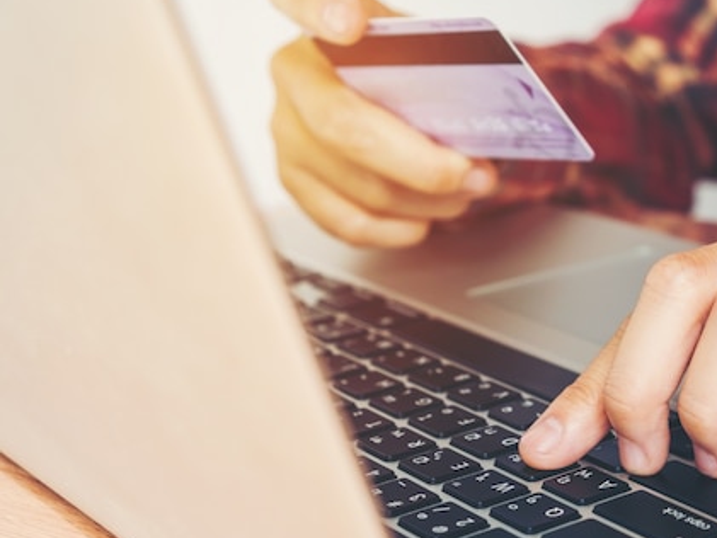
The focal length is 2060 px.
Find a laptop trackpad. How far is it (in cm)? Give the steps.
Pixel: (576, 293)
Opposite edges: (470, 297), (642, 283)
Apparent span = sqrt((642 - 470)^2 + (297 - 283)^2) = 173 px
Physical span: about 5.3 cm
Depth = focal length * physical span / apparent span = 2060 * 5.3 / 173 = 63.1 cm
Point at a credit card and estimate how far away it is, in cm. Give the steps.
Pixel: (458, 89)
Opposite edges: (315, 41), (591, 150)
Apparent span = sqrt((591 - 315)^2 + (150 - 41)^2) = 297 px
Physical span: about 8.6 cm
Depth = focal length * physical span / apparent span = 2060 * 8.6 / 297 = 59.6 cm
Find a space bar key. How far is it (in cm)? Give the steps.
Pixel: (487, 356)
Opposite edges: (397, 324), (566, 385)
Apparent span = sqrt((566 - 397)^2 + (385 - 324)^2) = 180 px
Physical span: about 4.9 cm
Depth = focal length * physical span / apparent span = 2060 * 4.9 / 180 = 56.1 cm
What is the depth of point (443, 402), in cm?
52.9
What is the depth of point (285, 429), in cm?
37.1
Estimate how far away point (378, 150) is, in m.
0.641
